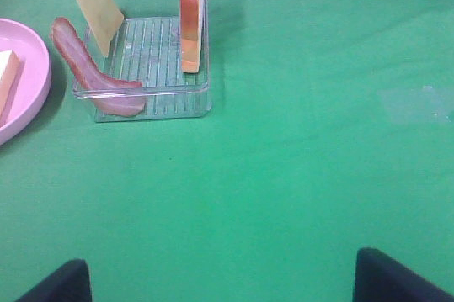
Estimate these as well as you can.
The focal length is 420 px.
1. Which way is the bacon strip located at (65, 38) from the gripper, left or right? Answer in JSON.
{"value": "left"}
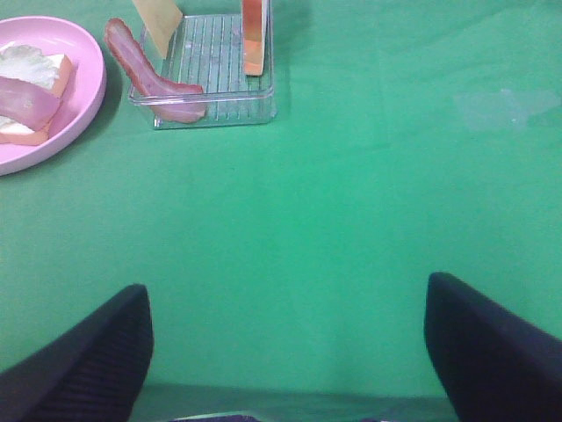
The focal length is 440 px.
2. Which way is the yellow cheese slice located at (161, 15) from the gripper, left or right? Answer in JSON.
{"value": "left"}
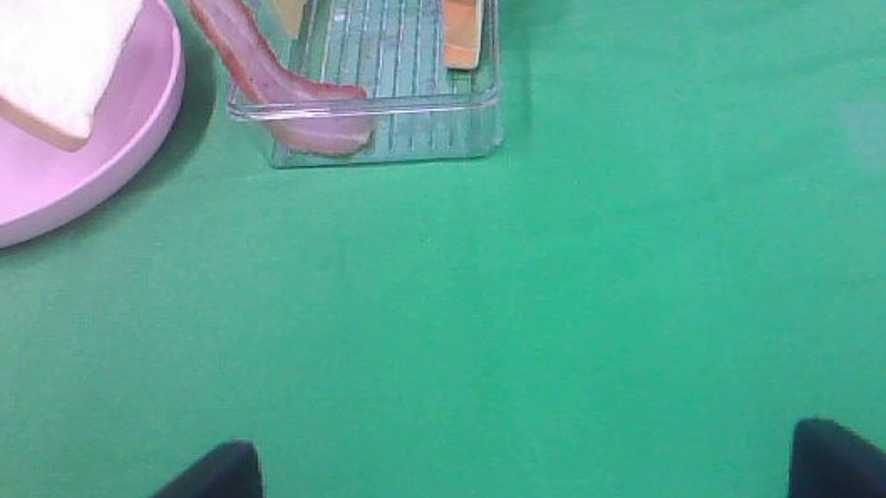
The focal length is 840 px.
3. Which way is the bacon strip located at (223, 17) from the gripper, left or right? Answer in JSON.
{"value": "left"}
